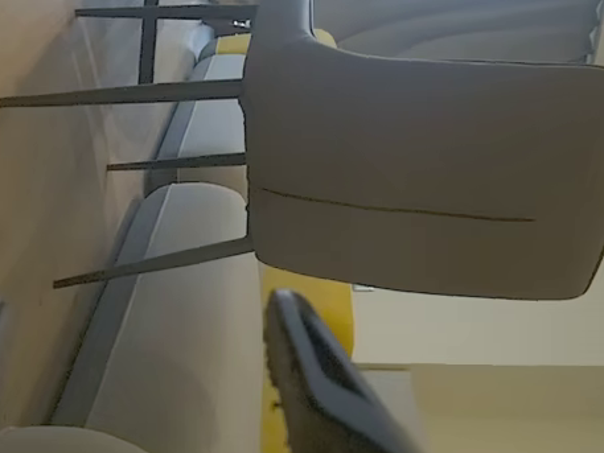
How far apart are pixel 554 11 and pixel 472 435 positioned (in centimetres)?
239.2

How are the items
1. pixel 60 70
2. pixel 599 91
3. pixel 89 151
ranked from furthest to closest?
pixel 89 151 → pixel 60 70 → pixel 599 91

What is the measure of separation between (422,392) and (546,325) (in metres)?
0.59

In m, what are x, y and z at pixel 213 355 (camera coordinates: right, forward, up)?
(-0.172, 1.250, -0.252)

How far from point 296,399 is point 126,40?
1875mm

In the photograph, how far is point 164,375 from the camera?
1.18m

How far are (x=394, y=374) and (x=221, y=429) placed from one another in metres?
1.57

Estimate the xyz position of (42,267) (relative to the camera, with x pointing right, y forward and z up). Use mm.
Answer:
(-484, 1146, -76)

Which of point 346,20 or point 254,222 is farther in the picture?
point 346,20

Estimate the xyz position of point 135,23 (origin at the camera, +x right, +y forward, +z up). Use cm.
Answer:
(-50.1, 190.3, 62.4)

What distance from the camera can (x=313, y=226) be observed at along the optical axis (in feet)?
3.69

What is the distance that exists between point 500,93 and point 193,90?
461 millimetres

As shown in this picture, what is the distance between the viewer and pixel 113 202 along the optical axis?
5.320 ft

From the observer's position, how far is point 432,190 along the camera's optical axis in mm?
1043

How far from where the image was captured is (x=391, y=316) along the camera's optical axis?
9.500ft

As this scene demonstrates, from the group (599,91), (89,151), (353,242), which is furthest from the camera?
(89,151)

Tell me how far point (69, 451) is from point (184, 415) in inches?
16.18

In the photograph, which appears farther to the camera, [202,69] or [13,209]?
[202,69]

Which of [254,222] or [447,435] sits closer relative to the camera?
[254,222]

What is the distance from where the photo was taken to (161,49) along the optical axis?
6.623ft

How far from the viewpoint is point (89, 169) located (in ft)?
4.71

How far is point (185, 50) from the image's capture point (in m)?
2.38

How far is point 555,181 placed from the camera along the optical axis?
101.6cm
